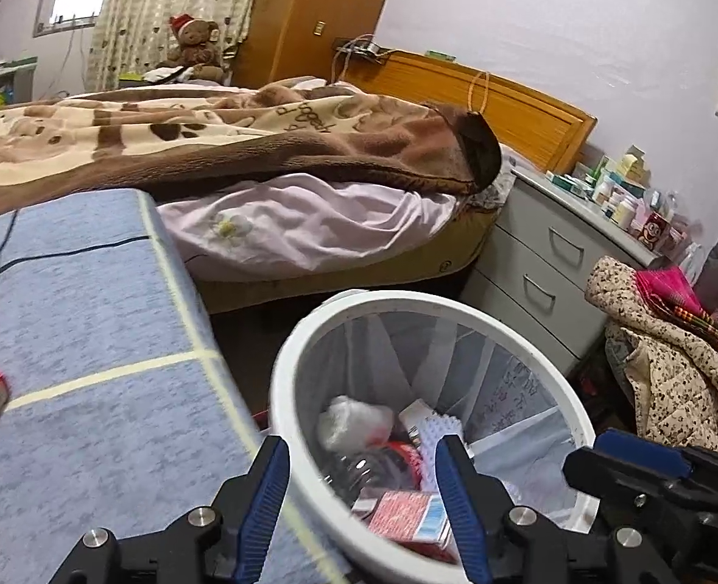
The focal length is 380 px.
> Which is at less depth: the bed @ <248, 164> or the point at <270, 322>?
It looks like the bed @ <248, 164> is nearer.
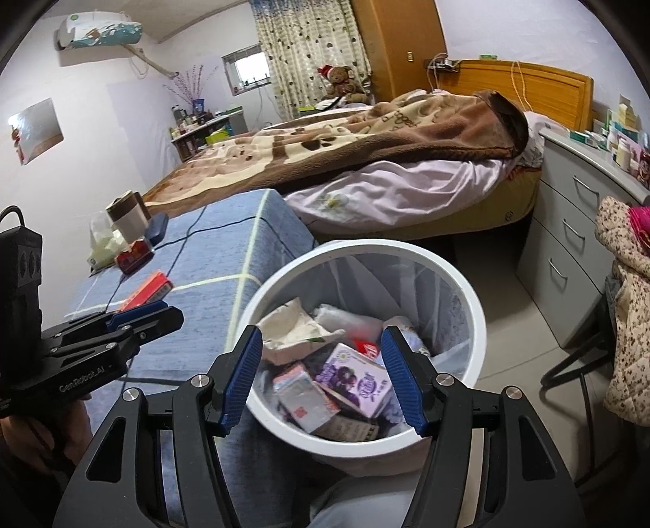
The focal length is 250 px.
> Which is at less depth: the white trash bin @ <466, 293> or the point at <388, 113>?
It looks like the white trash bin @ <466, 293> is nearer.
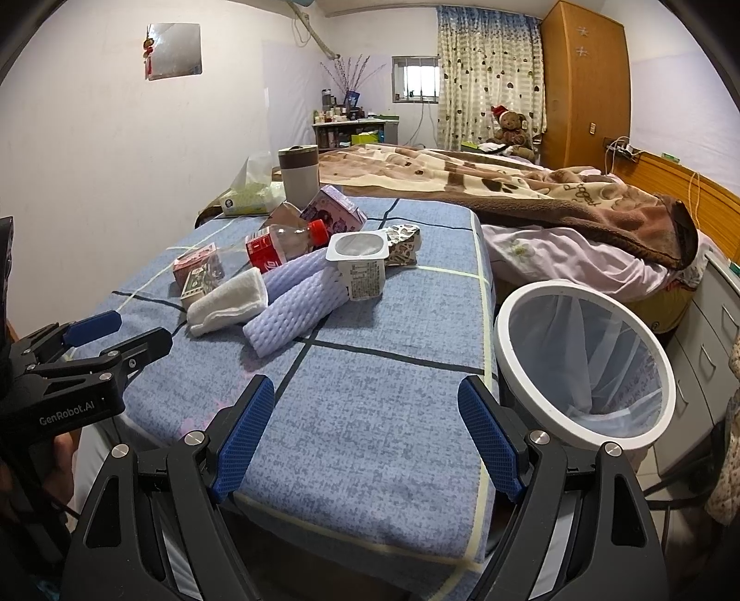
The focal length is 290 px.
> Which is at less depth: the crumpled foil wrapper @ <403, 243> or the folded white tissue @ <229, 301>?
It looks like the folded white tissue is nearer.
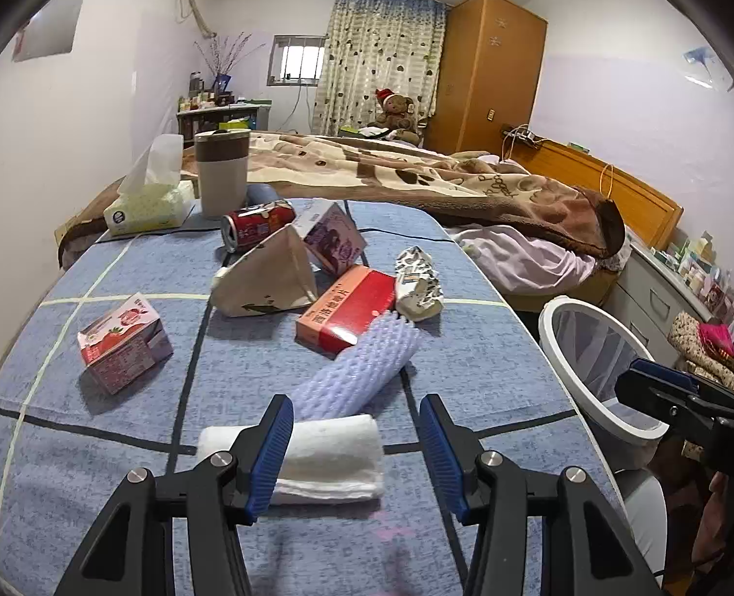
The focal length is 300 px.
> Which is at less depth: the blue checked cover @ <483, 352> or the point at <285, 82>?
It looks like the blue checked cover @ <483, 352> is nearer.
